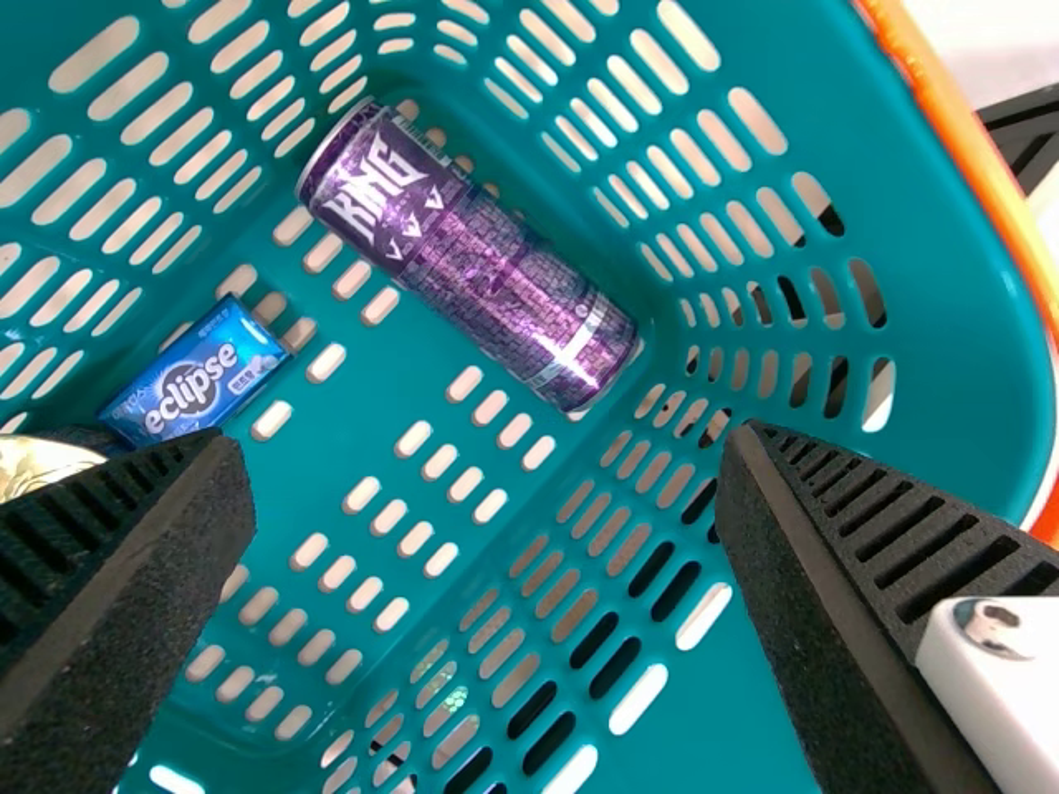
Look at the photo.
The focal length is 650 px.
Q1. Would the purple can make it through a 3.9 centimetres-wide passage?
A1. No.

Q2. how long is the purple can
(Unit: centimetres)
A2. 15.2 centimetres.

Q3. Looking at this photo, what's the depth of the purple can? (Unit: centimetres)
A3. 26.4 centimetres.

